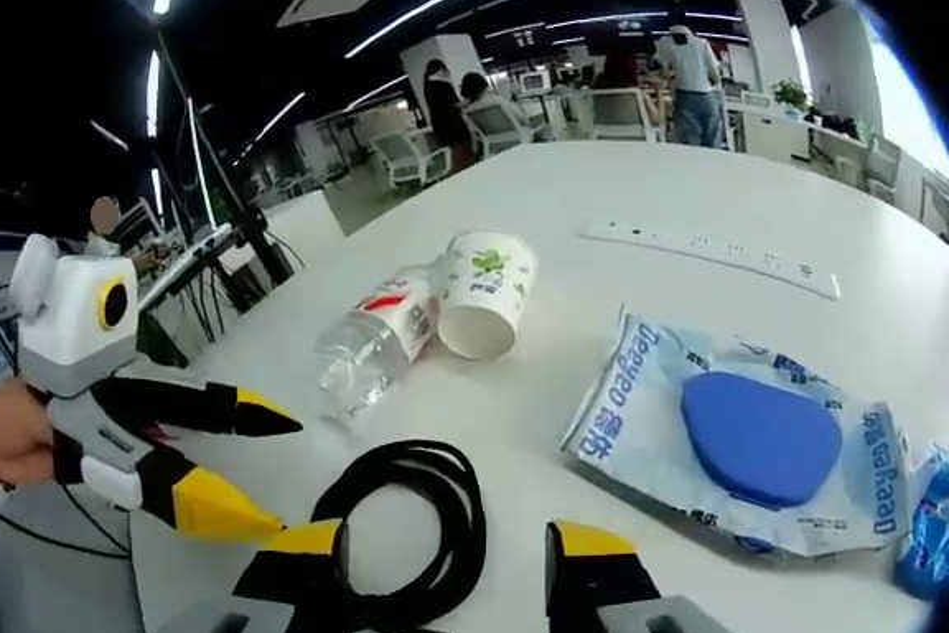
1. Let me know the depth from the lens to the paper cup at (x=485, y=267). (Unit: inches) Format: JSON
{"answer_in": 8.9}
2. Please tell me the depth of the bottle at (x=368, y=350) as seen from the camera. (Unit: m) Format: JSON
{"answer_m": 0.228}
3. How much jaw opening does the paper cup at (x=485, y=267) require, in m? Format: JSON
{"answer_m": 0.060}
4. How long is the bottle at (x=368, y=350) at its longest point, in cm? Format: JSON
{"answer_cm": 10.5}
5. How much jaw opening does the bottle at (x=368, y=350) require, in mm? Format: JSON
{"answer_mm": 59}
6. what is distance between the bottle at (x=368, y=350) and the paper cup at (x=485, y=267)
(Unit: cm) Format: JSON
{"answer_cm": 9.5}
